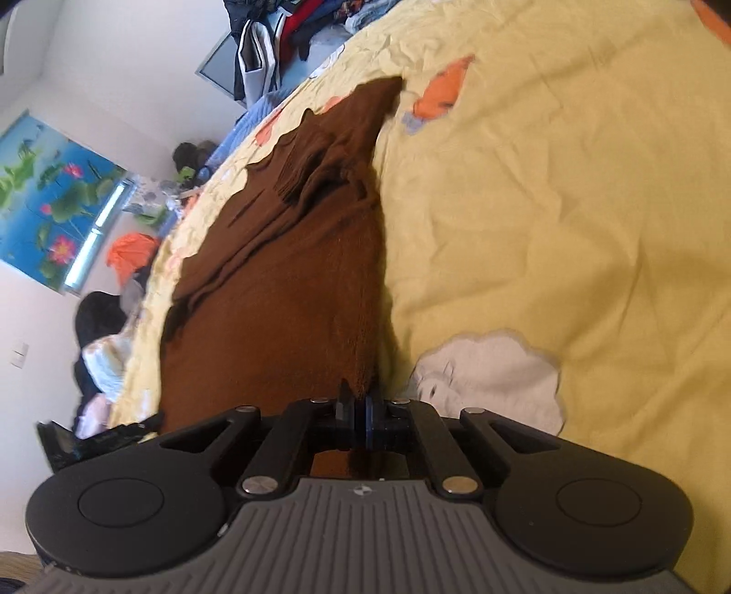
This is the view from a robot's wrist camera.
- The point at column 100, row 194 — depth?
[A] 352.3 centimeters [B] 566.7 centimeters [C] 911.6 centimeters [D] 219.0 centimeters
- D
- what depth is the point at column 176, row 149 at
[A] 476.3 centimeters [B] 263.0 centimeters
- B
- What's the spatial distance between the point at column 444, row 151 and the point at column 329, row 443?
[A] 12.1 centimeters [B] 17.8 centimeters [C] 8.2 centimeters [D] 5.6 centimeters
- B
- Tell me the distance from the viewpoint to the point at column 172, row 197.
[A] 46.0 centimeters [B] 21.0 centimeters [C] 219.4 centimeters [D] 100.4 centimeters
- D
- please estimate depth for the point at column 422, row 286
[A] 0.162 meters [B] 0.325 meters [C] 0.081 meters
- A
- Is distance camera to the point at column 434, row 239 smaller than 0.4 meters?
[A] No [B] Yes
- B
